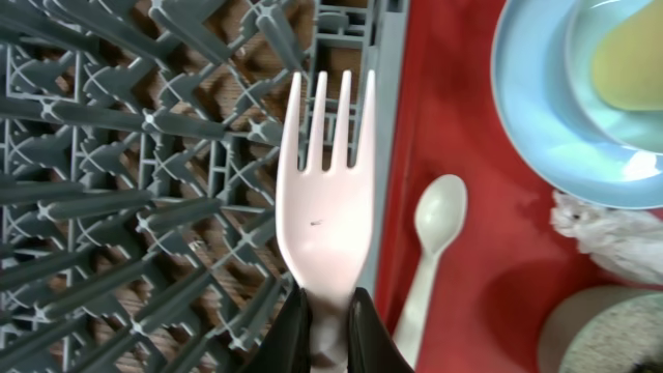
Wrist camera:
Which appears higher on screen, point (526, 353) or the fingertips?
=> The fingertips.
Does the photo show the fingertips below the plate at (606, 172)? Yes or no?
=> Yes.
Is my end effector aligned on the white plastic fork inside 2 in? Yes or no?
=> Yes.
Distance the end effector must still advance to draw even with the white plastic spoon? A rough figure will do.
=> ~5 in.
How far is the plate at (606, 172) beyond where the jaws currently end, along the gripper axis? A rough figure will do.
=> ~6 in.
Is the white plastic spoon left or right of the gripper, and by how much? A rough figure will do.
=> Right 3 in.
